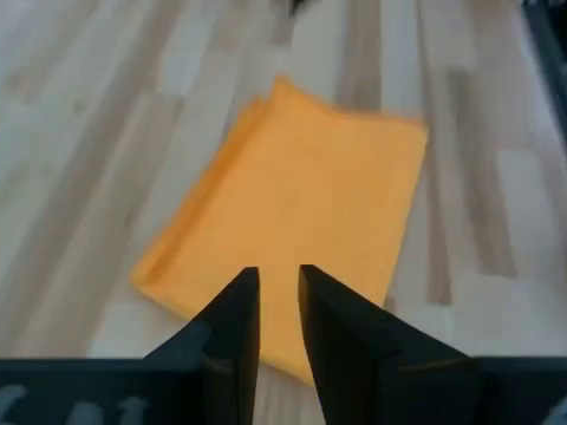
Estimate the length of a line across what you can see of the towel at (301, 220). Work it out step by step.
True size: about 15.8 cm
Endpoints: (206, 168), (393, 270)
Apparent size = sqrt((393 - 206)^2 + (270 - 168)^2) = 213 px
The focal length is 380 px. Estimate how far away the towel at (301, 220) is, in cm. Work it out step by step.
Depth = focal length * true size / apparent size = 380 * 15.8 / 213 = 28.2 cm
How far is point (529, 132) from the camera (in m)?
0.306
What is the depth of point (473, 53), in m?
0.359
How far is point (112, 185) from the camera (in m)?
0.305
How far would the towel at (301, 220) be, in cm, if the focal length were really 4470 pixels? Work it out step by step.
Depth = focal length * true size / apparent size = 4470 * 15.8 / 213 = 331.6 cm
